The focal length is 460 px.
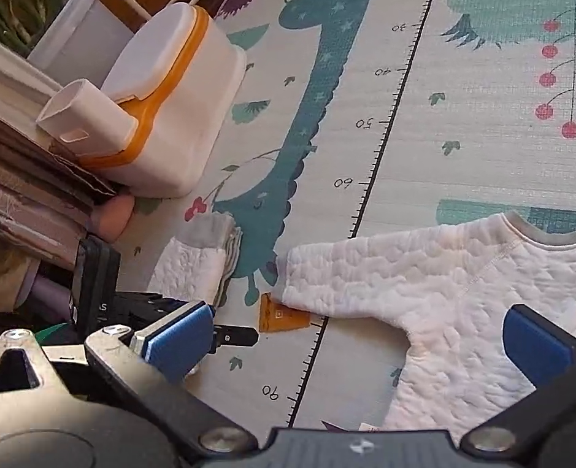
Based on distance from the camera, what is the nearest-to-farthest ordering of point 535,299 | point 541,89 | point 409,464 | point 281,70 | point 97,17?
point 409,464, point 535,299, point 541,89, point 281,70, point 97,17

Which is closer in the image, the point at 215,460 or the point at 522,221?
the point at 215,460

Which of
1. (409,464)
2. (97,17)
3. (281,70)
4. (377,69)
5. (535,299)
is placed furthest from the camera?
(97,17)

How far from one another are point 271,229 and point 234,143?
0.237 metres

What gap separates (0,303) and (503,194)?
92.8 centimetres

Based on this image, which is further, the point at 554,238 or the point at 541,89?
the point at 541,89

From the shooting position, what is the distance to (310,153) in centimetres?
71.3

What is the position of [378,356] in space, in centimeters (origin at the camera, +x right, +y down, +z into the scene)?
(10.1, 14.4, 51.1)

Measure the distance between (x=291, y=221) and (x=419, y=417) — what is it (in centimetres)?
34.7

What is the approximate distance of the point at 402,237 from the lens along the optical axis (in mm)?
533

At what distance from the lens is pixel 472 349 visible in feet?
1.432

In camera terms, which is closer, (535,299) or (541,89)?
(535,299)

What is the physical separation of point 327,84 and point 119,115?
37.4cm

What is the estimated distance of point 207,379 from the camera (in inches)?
26.10

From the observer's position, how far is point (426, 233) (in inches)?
20.22

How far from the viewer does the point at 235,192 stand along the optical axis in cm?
78.9

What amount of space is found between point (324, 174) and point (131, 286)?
1.540ft

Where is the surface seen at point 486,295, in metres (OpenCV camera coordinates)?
(0.207, 0.068, 0.448)

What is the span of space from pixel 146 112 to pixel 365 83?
40.1 centimetres

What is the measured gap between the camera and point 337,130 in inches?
27.42

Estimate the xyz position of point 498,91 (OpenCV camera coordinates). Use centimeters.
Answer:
(27.7, -18.9, 54.1)

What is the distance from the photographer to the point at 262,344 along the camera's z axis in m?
0.623

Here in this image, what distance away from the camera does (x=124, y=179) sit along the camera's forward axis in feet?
2.959
